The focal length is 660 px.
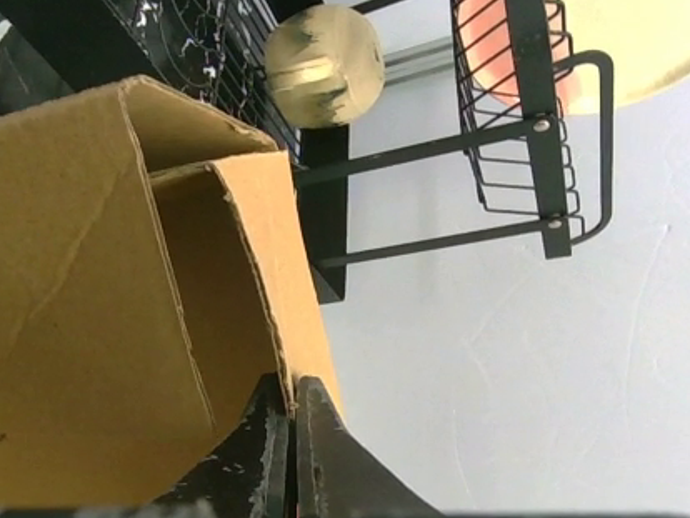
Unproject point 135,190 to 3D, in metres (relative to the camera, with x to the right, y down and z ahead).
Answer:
(-0.034, -0.011, 0.104)

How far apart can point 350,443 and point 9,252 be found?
0.223 ft

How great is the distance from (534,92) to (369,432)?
13.82 inches

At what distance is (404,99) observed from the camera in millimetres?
765

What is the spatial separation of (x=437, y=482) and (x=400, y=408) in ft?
0.241

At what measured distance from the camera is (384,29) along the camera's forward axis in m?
0.750

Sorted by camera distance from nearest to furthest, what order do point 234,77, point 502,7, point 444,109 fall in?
point 502,7
point 234,77
point 444,109

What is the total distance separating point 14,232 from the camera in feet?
0.364

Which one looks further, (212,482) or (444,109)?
(444,109)

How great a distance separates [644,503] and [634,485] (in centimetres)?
1.5

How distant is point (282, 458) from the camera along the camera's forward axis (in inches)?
3.89

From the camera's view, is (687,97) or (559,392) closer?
(559,392)

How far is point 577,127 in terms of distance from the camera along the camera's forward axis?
647 millimetres

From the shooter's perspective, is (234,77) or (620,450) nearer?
(620,450)

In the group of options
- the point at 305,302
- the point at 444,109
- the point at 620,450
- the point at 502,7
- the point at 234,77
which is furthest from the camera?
the point at 444,109

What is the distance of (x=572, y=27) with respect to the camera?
18.60 inches

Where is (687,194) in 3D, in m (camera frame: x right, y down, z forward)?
(0.298, -0.056, 0.588)

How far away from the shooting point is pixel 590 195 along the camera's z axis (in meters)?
0.608

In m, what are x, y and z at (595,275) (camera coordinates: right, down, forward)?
(0.220, 0.016, 0.585)

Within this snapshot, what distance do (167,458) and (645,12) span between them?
0.468 meters

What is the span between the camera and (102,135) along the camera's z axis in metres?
0.103

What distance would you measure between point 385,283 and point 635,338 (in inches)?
9.03

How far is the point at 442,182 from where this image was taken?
26.86 inches
